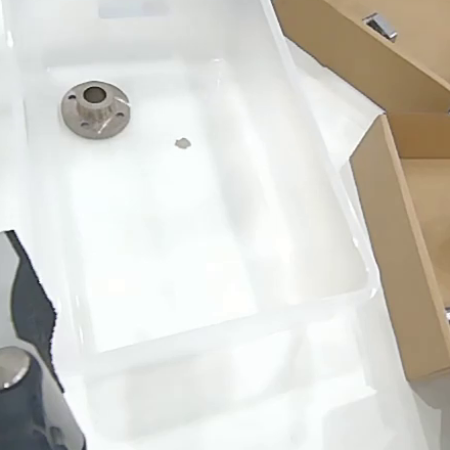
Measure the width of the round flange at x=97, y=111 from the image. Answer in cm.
5.3 centimetres
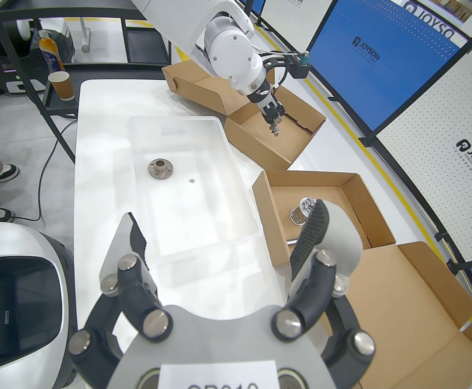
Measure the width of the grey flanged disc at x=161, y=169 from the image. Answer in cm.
5.2 centimetres
